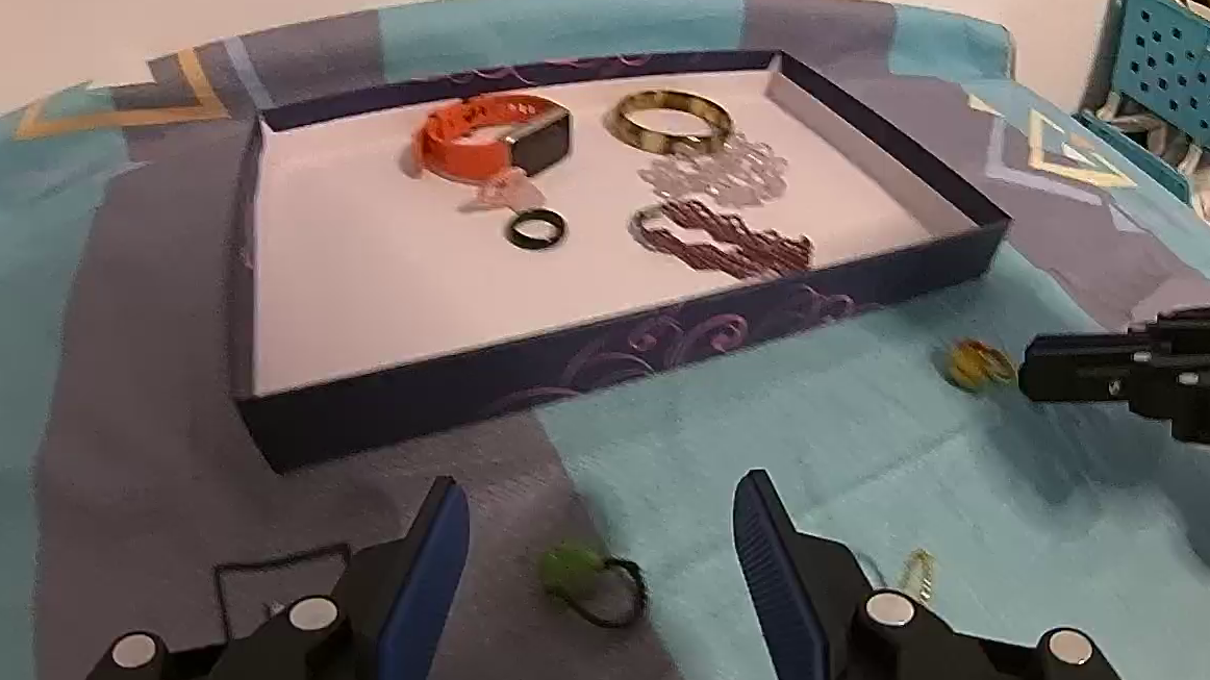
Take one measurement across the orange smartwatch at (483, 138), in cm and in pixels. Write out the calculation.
Actual span ≈ 7.0 cm
Opposite edges: (414, 149), (570, 125)
Span in pixels = √((570 − 414)² + (149 − 125)²) = 158 px
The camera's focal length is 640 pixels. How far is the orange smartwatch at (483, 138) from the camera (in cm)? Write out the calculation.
Distance = focal length × actual span ÷ span in pixels = 640 × 7.0 ÷ 158 = 28.4 cm
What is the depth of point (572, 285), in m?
0.23
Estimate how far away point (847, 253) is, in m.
0.26
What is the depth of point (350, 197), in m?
0.26
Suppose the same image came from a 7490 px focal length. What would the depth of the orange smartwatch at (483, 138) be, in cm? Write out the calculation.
Distance = focal length × actual span ÷ span in pixels = 7490 × 7.0 ÷ 158 = 331.8 cm
